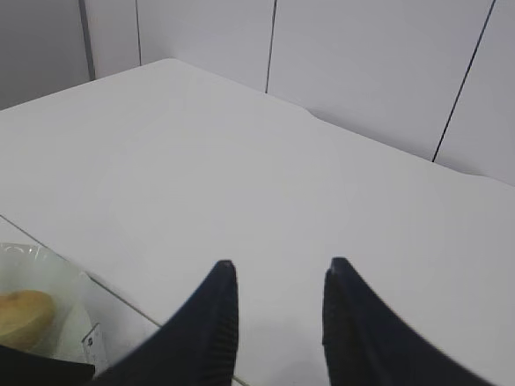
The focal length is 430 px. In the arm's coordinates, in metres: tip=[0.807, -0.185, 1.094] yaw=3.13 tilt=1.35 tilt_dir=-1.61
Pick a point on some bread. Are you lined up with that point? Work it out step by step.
Bread: pixel (26, 309)
Going straight down, the gripper lands: below the image
Offset right in the image ≈ -0.191 m
Offset up in the image ≈ 0.172 m
Image right, in the arm's axes = (cos(yaw), sin(yaw)) = (cos(3.13), sin(3.13)) = (-1.000, 0.012)
Image up, in the arm's axes = (-sin(yaw), cos(yaw)) = (-0.012, -1.000)
Move = offset right · image right + offset up · image up = -0.191 · (-1.000, 0.012) + 0.172 · (-0.012, -1.000) = (0.189, -0.174) m
Goal = tip + move = (0.807, -0.185) + (0.189, -0.174) = (0.996, -0.359) m
Length of the move = √(0.189² + (-0.174)²) = 0.257 m
Lined up (within 0.02 m)? 0.257 ≥ 0.02, so no
